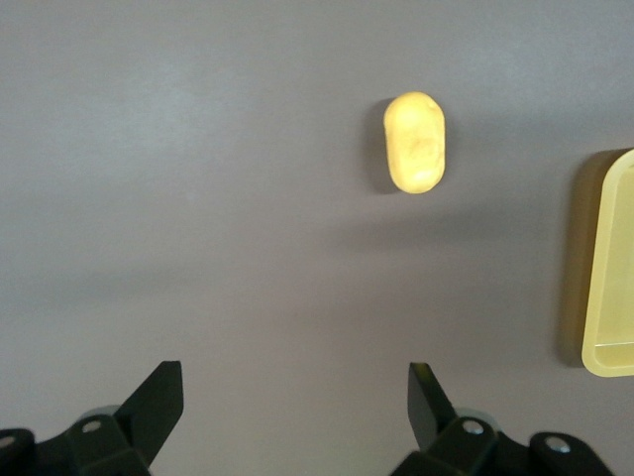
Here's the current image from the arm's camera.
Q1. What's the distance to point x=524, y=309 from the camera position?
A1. Approximately 43.6 cm

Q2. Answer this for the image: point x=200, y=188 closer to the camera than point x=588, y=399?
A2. Yes

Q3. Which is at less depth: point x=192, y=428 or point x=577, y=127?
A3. Point x=577, y=127

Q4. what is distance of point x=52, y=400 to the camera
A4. Approximately 47.4 cm

